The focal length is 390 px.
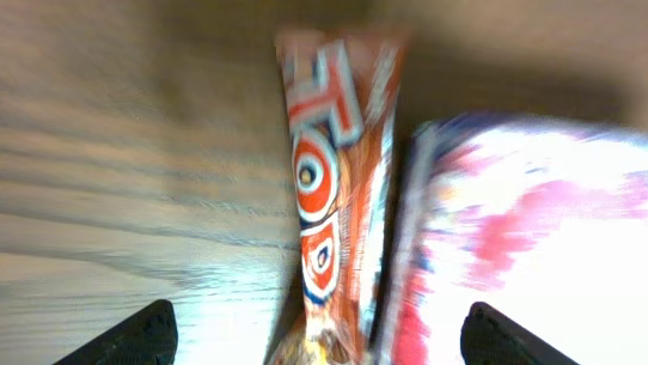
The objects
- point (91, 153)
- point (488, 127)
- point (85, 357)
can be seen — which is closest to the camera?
point (85, 357)

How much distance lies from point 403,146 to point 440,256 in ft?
0.20

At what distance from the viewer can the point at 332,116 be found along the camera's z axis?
0.13 meters

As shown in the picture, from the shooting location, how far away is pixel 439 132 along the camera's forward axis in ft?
0.42

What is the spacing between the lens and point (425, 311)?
0.433 feet

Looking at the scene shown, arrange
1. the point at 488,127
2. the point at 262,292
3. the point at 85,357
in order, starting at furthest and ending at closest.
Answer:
the point at 262,292 > the point at 488,127 > the point at 85,357

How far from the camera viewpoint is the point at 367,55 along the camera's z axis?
0.13 meters

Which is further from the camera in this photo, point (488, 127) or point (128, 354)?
point (488, 127)

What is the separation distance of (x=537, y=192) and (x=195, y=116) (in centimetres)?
12.5

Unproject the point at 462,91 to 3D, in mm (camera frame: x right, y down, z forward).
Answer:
(62, -41, 177)

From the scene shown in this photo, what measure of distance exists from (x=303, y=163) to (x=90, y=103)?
83mm

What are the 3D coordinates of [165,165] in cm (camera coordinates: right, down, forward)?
(-6.2, -0.7, 15.1)

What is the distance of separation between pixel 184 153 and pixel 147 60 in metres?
0.04

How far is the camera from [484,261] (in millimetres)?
128

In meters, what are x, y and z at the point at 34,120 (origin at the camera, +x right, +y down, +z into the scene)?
(-0.104, -0.022, 0.137)

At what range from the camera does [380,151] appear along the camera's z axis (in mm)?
133

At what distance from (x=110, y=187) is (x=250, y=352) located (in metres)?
0.09

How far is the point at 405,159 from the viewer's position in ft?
0.57

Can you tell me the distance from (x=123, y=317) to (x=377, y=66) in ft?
0.46

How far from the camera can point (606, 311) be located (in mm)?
137

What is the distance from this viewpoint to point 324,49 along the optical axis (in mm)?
126

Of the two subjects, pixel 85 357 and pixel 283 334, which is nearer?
pixel 85 357
